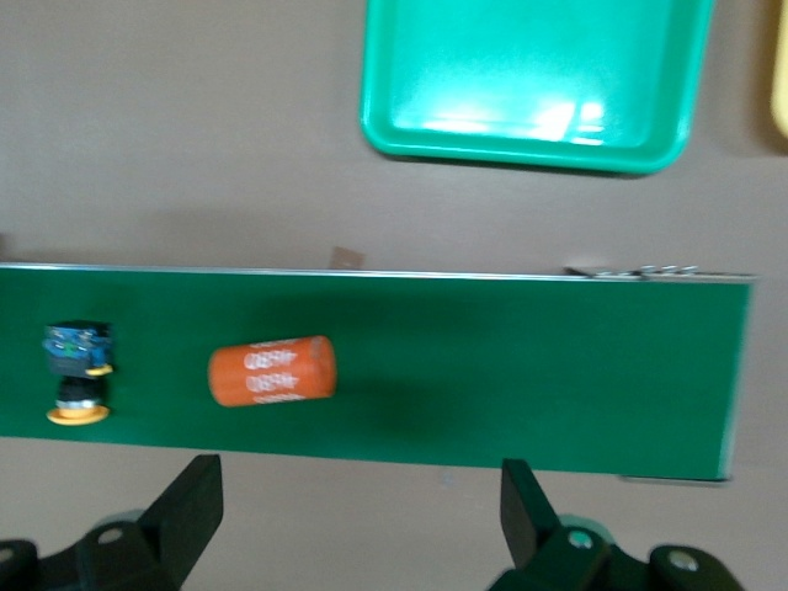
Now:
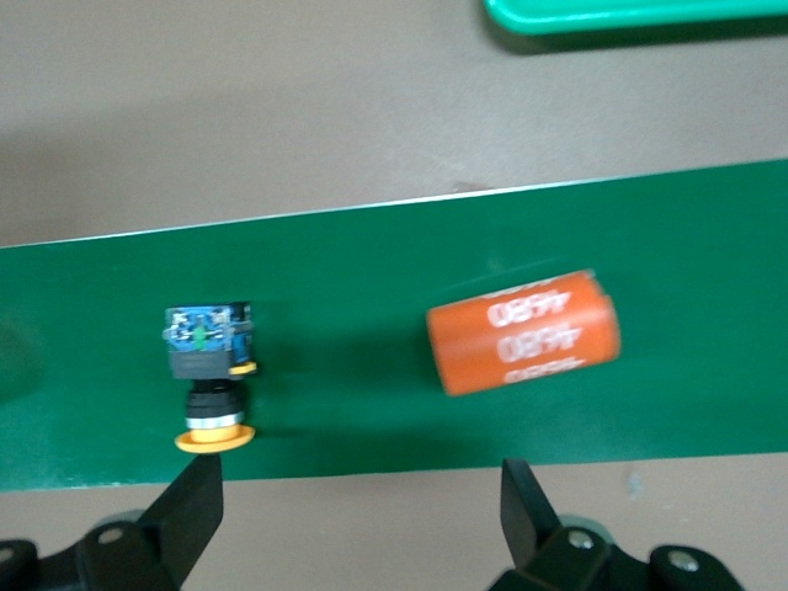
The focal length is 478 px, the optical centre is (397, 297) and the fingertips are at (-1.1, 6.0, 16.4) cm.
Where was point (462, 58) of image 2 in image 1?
[341, 154]
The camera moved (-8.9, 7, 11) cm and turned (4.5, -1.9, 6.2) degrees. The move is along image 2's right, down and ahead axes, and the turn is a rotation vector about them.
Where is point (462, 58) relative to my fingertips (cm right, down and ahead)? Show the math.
In image 1: (341, 154)
Lens distortion: small
Without the rotation = (341, 154) rotated by (-4.5, 1.9, -6.2) degrees = (345, 200)
Parallax in y = 200 - 58 = 142 px
Pixels from centre = 200 - 297 = -97 px
Depth = (focal length * move down - pixels from centre * move ahead) / parallax = (478 * 7 - (-97) * 11) / 142 = (3346 - (-1067)) / 142 = 4413 / 142 = 31.1 cm
Right of the camera: about 4.3 cm
Down from the camera: about -15.7 cm
From the fingertips = (right, down, depth) - fingertips = (4.3, -15.7, 31.1) - (-1.1, 6.0, 16.4) = (5.4, -21.7, 14.7) cm
Would the fingertips close on that exact spot? no
